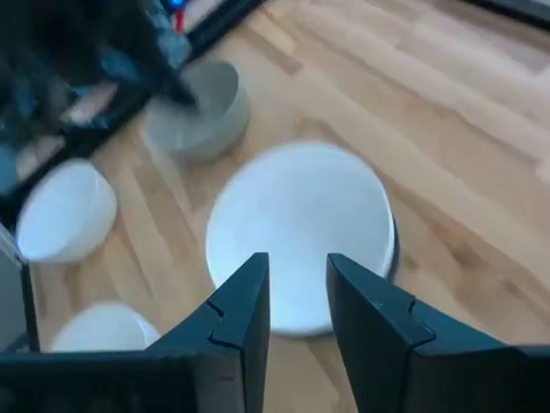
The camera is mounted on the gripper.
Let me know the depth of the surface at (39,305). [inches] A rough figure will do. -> Roughly 22 inches from the viewpoint.
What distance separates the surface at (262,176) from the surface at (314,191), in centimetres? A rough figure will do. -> I get 5 centimetres.
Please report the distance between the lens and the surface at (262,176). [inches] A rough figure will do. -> Looks like 13 inches.
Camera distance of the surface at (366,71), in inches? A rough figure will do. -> Roughly 19 inches from the viewpoint.
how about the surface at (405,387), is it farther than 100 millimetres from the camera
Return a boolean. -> false
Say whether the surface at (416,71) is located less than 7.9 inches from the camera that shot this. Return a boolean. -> false
